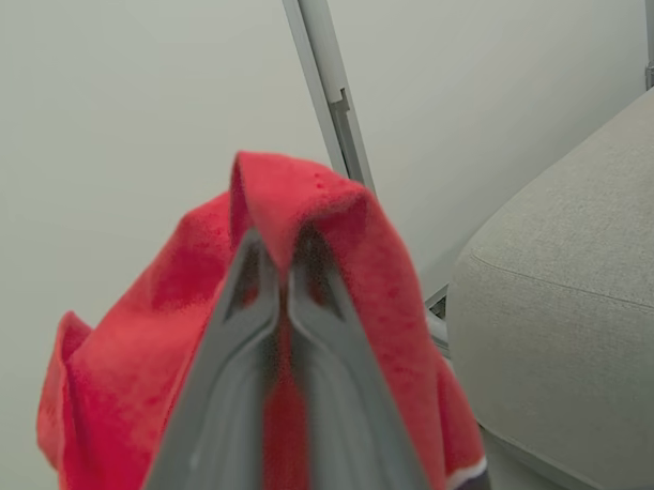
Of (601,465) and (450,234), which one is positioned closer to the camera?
(601,465)

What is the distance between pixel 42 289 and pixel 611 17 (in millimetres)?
1372

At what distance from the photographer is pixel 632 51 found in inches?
53.89

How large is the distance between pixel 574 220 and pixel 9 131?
1.885 ft

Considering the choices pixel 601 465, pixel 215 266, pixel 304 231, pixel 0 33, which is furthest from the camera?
pixel 601 465

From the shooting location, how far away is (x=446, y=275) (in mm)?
1015

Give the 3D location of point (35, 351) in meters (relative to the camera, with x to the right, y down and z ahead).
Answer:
(-0.303, 0.112, 0.537)

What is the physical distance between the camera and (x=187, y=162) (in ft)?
2.02

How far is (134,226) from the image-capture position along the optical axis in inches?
23.02

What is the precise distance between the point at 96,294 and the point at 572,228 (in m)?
0.51

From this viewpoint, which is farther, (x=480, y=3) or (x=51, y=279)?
(x=480, y=3)

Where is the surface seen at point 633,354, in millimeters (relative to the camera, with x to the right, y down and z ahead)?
(256, 91, 455)

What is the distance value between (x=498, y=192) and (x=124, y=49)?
0.79m

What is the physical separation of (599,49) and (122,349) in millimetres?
1415

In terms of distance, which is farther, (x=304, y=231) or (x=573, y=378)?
(x=573, y=378)

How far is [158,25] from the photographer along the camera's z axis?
1.838ft

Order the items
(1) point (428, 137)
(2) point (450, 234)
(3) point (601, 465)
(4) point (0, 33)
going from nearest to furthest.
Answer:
(4) point (0, 33), (3) point (601, 465), (1) point (428, 137), (2) point (450, 234)

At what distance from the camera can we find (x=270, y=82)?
0.67 m

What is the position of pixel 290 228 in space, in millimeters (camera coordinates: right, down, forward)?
(-6, -3, 90)

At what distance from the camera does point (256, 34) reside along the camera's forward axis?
64.6 cm

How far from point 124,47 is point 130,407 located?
0.52 meters

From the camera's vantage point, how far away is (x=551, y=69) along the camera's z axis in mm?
1126

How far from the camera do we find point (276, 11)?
65.9 centimetres
